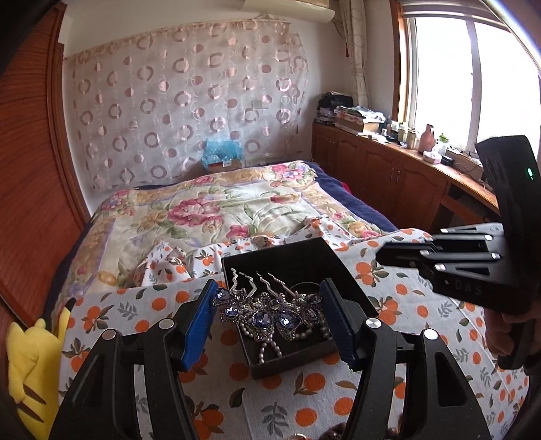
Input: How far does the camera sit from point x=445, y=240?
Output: 13.9 cm
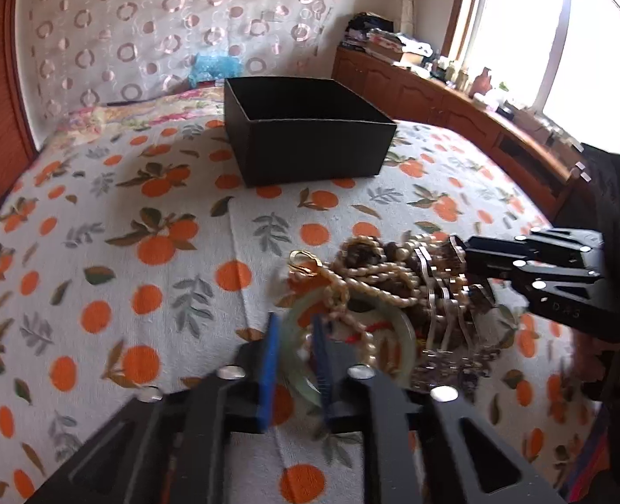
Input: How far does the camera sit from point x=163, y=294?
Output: 13.3 cm
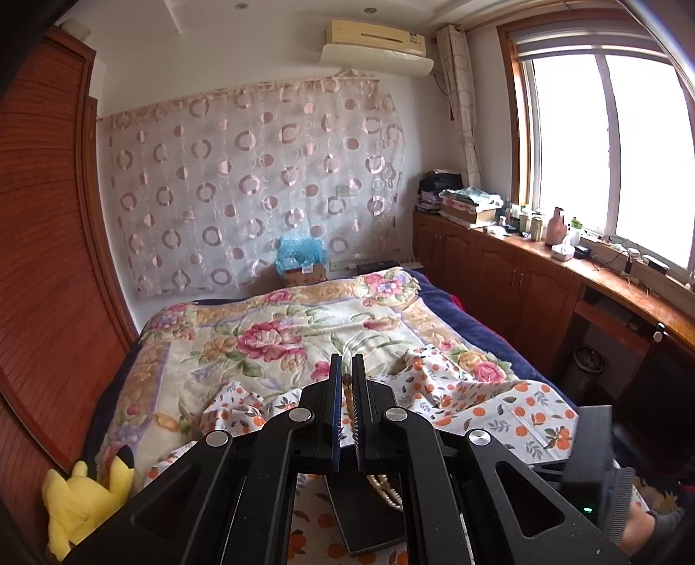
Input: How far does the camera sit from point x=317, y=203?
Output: 189.5 cm
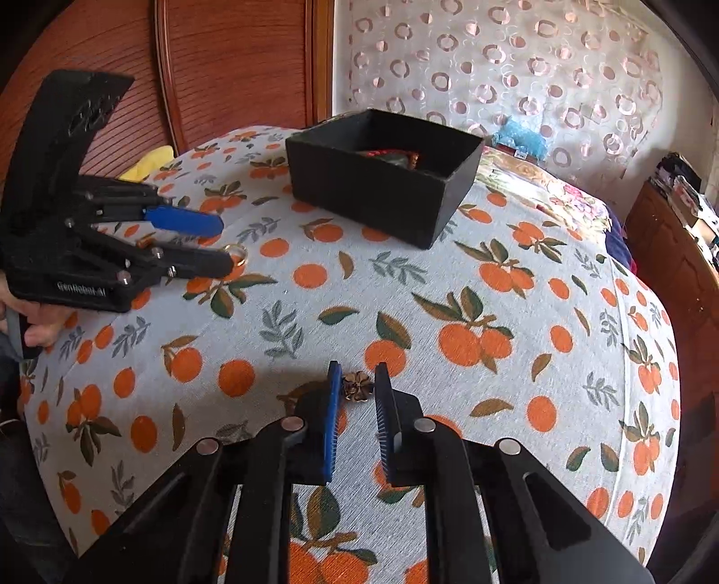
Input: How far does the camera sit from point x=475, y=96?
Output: 136.1 cm
